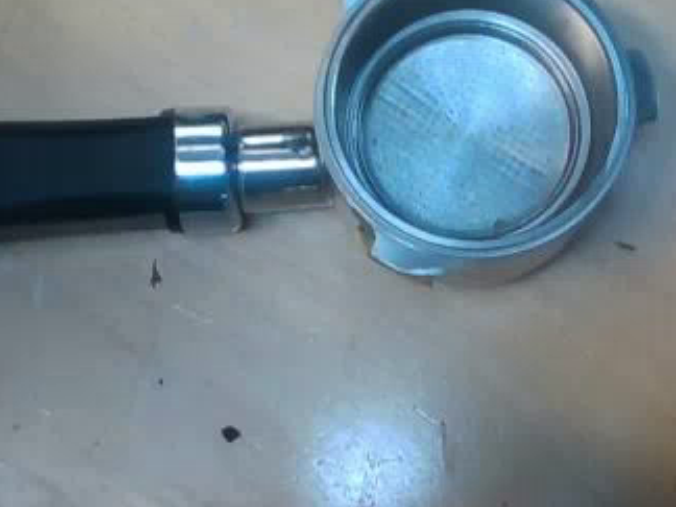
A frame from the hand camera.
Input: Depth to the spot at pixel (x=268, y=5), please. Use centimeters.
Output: 28.9cm
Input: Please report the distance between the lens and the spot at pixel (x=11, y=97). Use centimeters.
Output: 29.1cm
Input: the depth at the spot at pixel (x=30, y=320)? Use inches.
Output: 11.1in
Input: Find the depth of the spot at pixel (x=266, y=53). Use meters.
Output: 0.287m
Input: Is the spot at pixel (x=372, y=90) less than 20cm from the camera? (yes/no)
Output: No
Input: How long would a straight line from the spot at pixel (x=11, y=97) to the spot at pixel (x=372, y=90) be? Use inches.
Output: 3.4in
